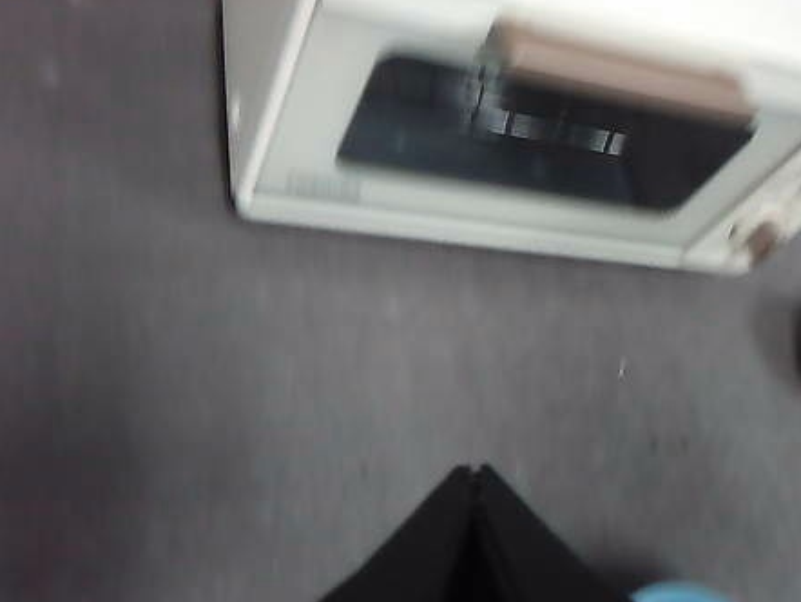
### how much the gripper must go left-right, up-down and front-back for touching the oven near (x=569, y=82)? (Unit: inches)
1.7 in right, 1.8 in up, 10.7 in forward

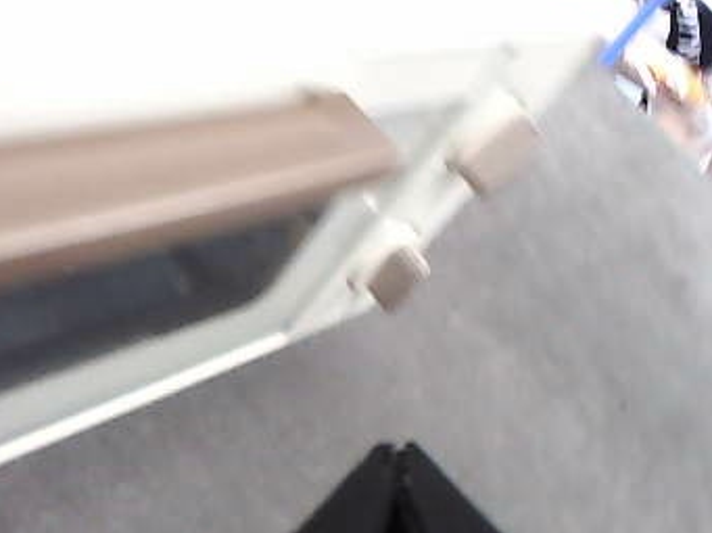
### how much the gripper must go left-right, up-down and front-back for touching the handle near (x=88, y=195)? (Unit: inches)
2.4 in left, 0.9 in up, 3.0 in forward

